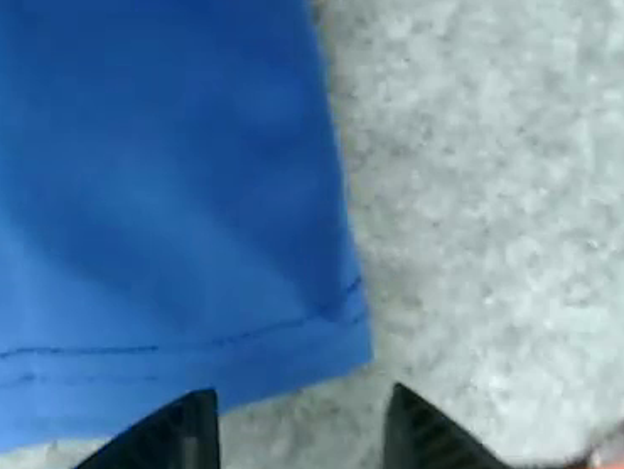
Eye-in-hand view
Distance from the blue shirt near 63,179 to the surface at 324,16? About 4.7 centimeters
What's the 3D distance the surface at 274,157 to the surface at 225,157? About 1.0 centimeters
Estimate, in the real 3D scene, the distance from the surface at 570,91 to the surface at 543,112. About 0.5 centimeters
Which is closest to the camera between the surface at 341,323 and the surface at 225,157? The surface at 225,157
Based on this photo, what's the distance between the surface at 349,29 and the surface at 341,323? About 5.6 centimeters
